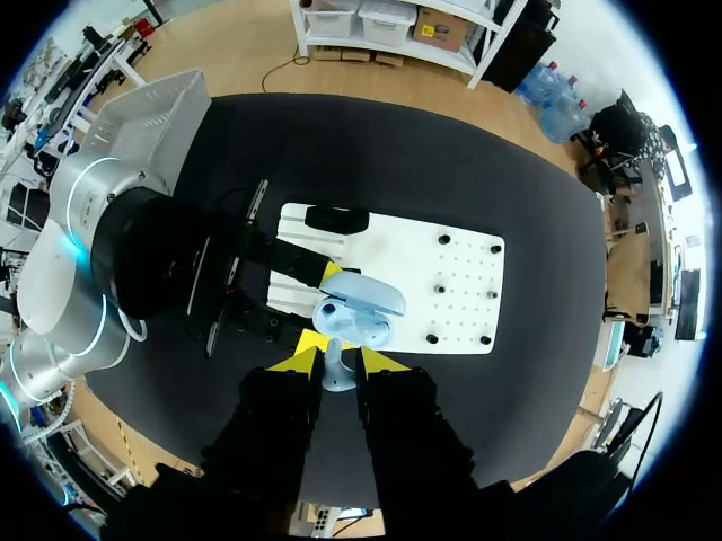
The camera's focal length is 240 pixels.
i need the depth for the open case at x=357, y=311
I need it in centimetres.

13.7

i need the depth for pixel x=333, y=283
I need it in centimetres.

12.3

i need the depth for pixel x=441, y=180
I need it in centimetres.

28.9

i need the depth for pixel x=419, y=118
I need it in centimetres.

29.7

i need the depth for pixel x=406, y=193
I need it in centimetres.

28.7

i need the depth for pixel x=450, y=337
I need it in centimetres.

26.6

